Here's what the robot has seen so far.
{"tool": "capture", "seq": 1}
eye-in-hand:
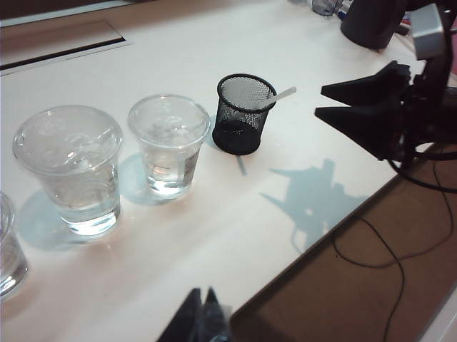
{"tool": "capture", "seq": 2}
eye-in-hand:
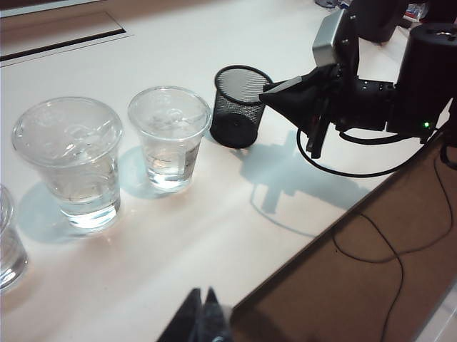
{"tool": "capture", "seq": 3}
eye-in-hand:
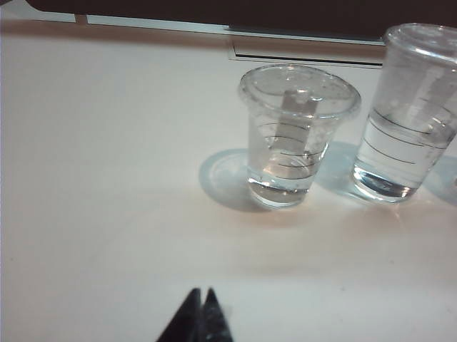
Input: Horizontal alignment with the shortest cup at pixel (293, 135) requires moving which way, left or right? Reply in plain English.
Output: Right.
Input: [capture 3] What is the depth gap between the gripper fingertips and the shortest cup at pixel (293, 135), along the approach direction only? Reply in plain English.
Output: Around 16.4cm forward.
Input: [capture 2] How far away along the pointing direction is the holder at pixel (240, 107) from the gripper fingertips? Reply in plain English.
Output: The holder at pixel (240, 107) is 39.0cm ahead.
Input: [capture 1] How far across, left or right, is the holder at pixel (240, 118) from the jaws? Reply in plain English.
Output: 1.4cm right, approximately.
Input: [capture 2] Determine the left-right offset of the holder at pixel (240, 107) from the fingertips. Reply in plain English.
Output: Around 1.4cm right.
